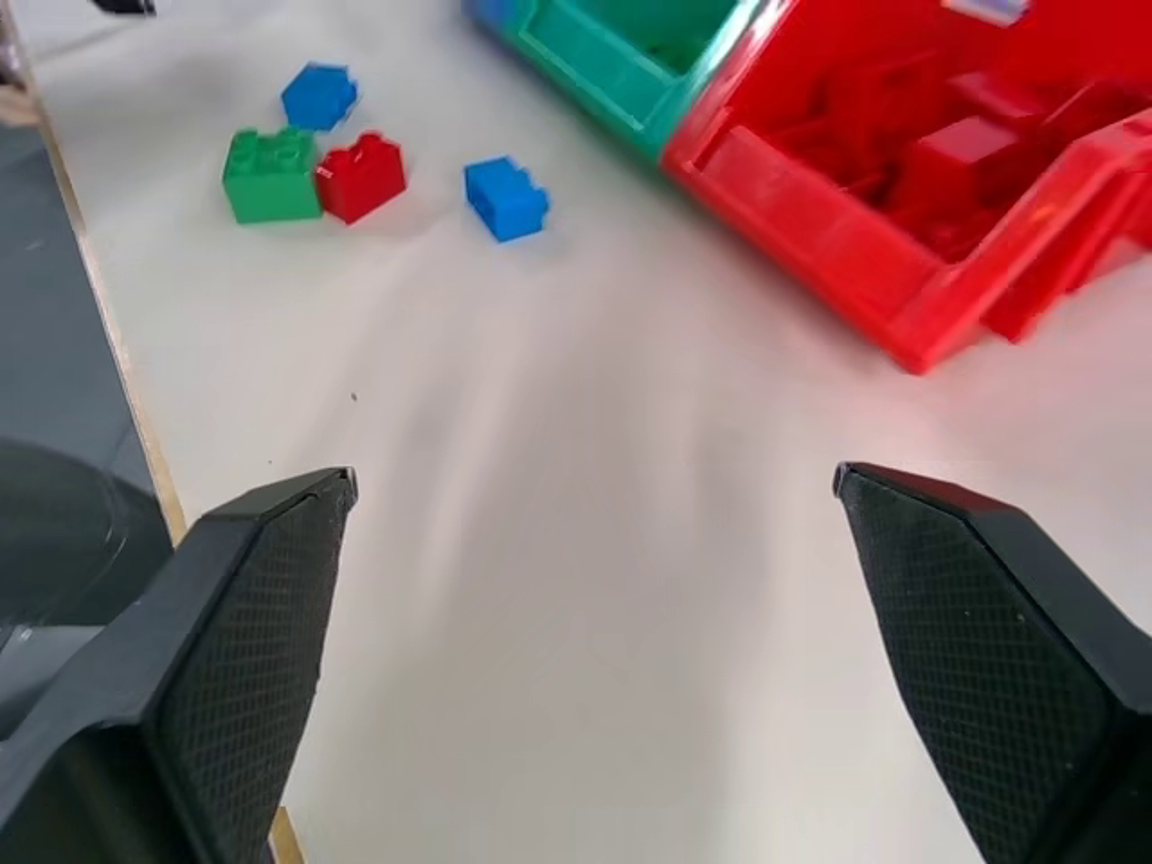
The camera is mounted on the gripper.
[request] Which direction, right or left, gets the blue block at x=501, y=193 over to the green block at x=270, y=184?
a. left
b. right
[reply] a
[request] With the gripper fingers opening to 1 centimetre, is the blue block at x=501, y=193 too wide to fit between them?
a. No
b. Yes
[reply] b
[request] With an aperture of 2 centimetres, is the gripper too narrow for the green block at x=270, y=184?
a. No
b. Yes
[reply] b
[request] The spot occupied by the red block at x=357, y=179 is where the green block at x=270, y=184 needs to end up; what move in the camera's left/right, up/down and forward/back directions gets it there?
a. left: 3 centimetres, up: 0 centimetres and forward: 1 centimetre
b. right: 3 centimetres, up: 0 centimetres and forward: 1 centimetre
[reply] b
